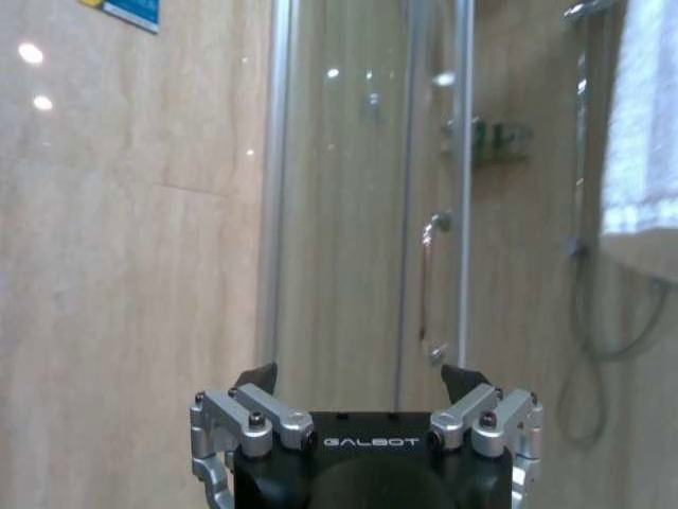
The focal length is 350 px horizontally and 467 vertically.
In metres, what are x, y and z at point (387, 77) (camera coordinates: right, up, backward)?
(0.073, 0.225, -0.572)

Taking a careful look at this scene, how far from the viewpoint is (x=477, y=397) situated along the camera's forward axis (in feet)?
0.48

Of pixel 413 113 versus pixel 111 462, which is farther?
pixel 111 462

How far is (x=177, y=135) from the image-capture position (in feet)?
2.13

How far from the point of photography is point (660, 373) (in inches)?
32.43

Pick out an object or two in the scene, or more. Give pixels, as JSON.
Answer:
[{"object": "glass shower enclosure", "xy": [423, 211]}]

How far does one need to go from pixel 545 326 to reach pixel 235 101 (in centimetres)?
96.8

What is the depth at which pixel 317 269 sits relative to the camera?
667 mm

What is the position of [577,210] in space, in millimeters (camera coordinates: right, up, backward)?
(665, 102, -973)

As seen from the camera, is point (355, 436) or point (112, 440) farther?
point (112, 440)

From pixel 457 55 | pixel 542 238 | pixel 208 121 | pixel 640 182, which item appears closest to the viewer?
pixel 640 182

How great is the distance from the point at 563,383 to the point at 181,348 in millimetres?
1003

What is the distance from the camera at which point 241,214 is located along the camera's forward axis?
0.73 m

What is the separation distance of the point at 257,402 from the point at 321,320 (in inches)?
19.88

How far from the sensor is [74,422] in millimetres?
564

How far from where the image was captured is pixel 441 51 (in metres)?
0.49

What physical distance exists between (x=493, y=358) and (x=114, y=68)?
1167 mm

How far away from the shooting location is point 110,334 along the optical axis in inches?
23.32
